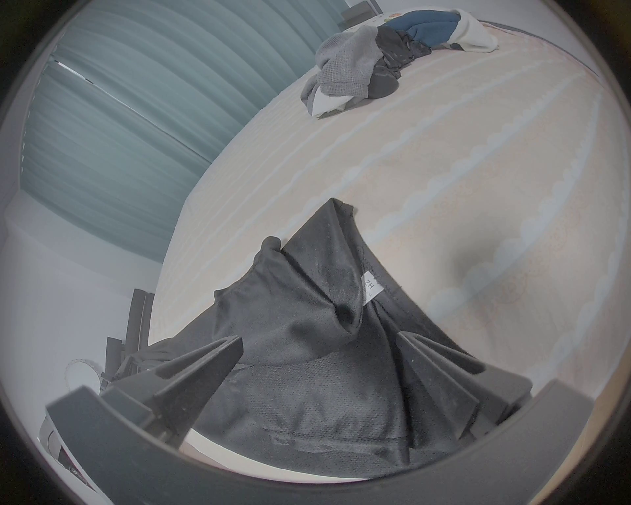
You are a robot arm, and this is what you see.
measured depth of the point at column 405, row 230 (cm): 12.5
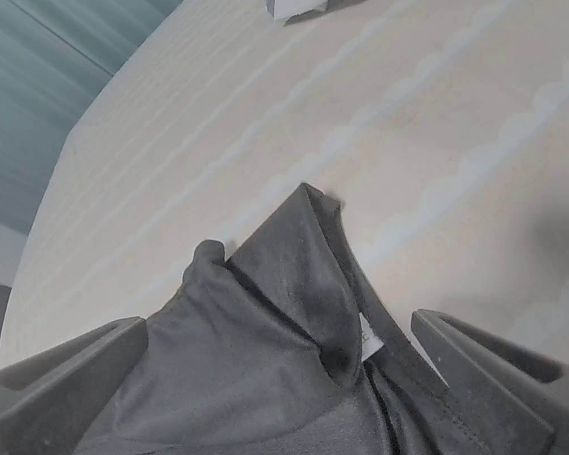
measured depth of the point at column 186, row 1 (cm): 78.7
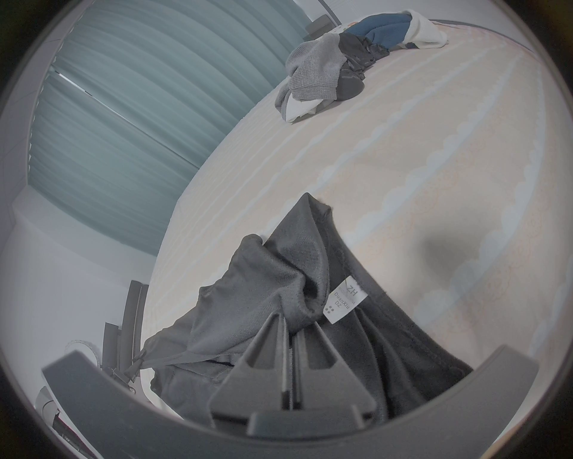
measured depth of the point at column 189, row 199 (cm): 71.4
